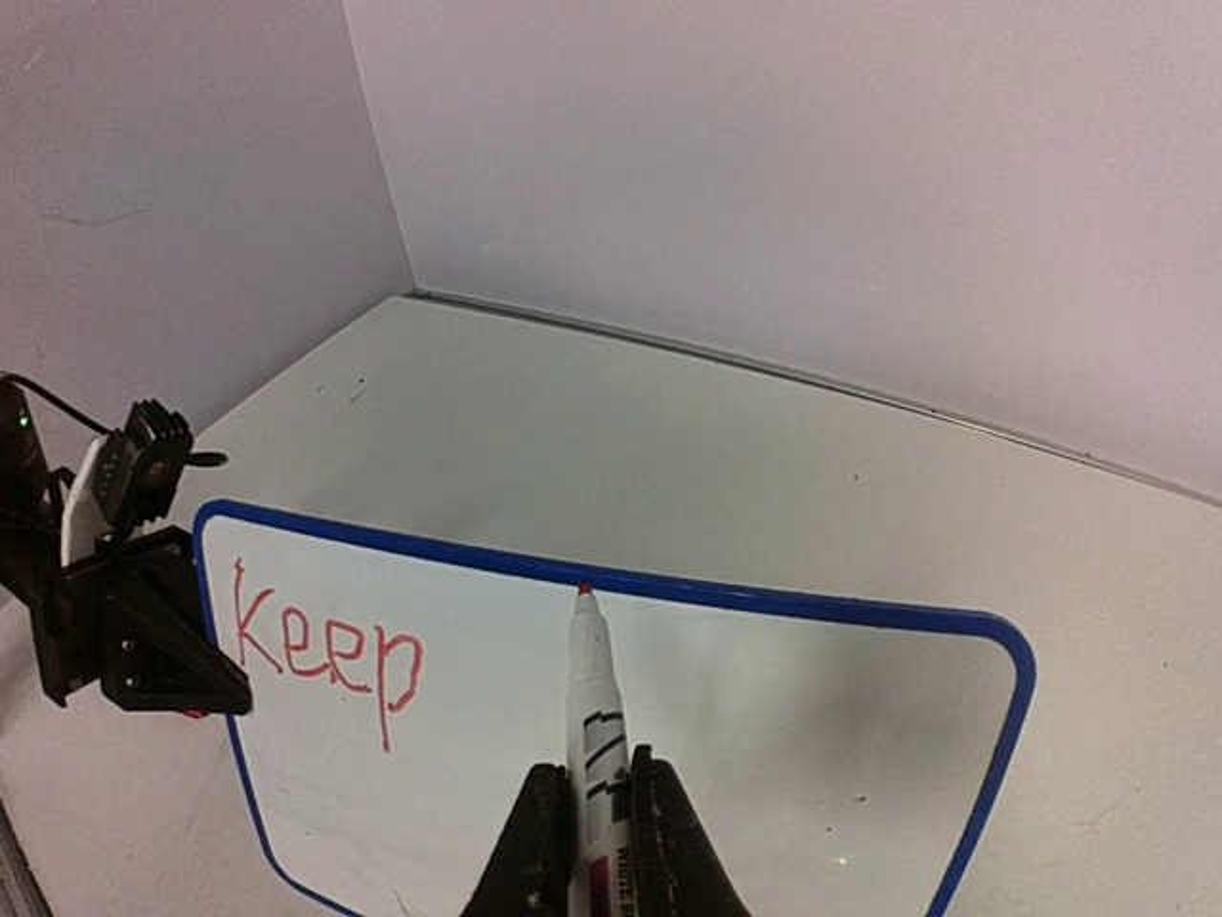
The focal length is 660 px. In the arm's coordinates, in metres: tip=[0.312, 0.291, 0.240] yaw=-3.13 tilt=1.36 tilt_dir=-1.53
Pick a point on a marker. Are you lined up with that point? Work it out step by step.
Marker: pixel (592, 688)
Spot straight below the gripper: (612, 790)
Error right in the image ≈ -0.003 m
Error up in the image ≈ 0.019 m
Image right, in the arm's axes = (cos(yaw), sin(yaw)) = (cos(-3.13), sin(-3.13)) = (-1.000, -0.012)
Image up, in the arm's axes = (-sin(yaw), cos(yaw)) = (0.012, -1.000)
Move = error right × image right + error up × image up = -0.003 × (-1.000, -0.012) + 0.019 × (0.012, -1.000) = (0.003, -0.019) m
Goal = tip + move = (0.312, 0.291) + (0.003, -0.019) = (0.315, 0.272) m
Distance to move = √(0.003² + (-0.019)²) = 0.019 m
Lined up (within 0.02 m)? 0.019 < 0.02, so yes
